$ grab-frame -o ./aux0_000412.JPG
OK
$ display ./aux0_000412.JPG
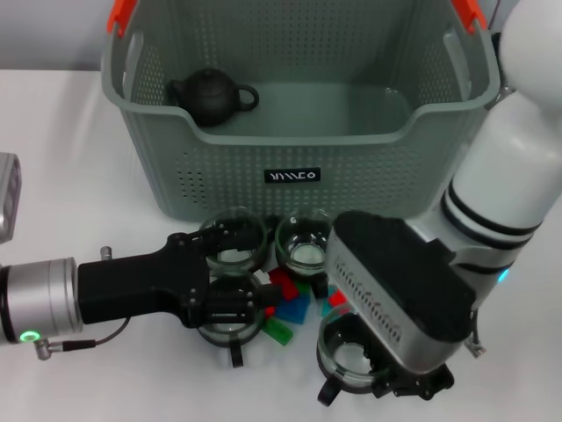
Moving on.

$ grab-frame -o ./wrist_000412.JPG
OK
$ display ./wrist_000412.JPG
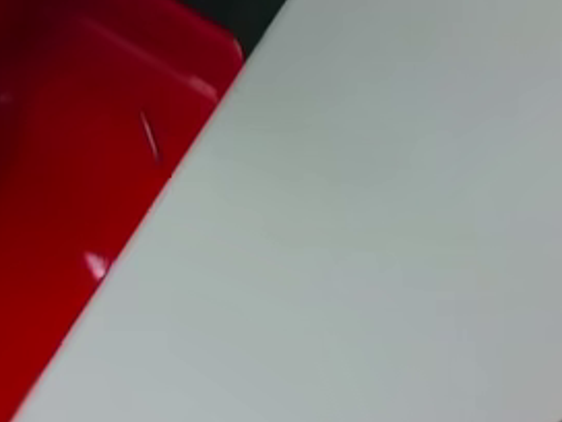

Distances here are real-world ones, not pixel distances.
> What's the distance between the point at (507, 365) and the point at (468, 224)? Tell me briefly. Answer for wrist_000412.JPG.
Just about 28 millimeters.
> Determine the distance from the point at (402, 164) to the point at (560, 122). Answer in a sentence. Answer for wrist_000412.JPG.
It's about 32 millimeters.
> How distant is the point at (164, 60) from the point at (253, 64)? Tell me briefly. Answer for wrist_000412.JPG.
Around 530 millimeters, point to point.
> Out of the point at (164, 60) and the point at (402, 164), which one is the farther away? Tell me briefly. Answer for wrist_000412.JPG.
Looks like the point at (164, 60).
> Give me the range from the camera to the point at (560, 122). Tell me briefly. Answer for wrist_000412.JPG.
About 250 millimeters.
